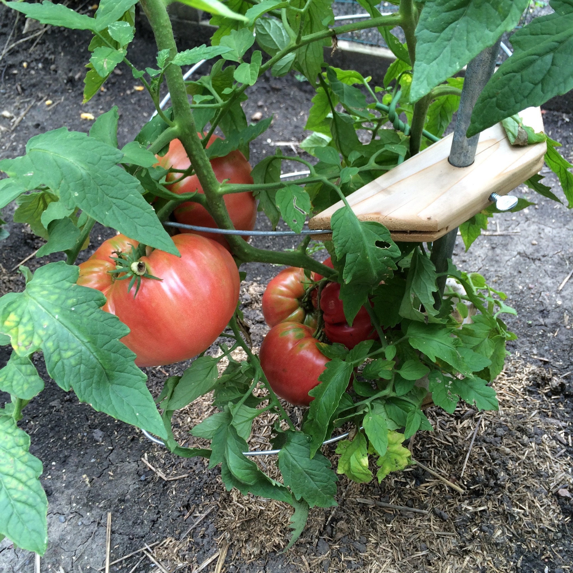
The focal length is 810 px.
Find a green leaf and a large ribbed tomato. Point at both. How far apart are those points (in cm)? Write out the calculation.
Green leaf: at (325, 400), depth ≈ 68.3 cm
Large ribbed tomato: at (168, 298), depth ≈ 63.2 cm
Gap in the image plane ≈ 15.1 cm
Depth gap = 68.3 - 63.2 = 5.1 cm
Distance = sqrt(gap in the image plane^2 + depth gap^2) = sqrt(15.1^2 + 5.1^2) = 15.9 cm
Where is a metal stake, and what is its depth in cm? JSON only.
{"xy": [464, 148], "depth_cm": 63.1}
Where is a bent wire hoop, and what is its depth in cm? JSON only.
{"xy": [253, 452], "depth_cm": 78.7}
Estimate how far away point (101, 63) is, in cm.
56.1
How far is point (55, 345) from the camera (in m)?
0.54
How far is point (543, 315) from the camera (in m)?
1.04
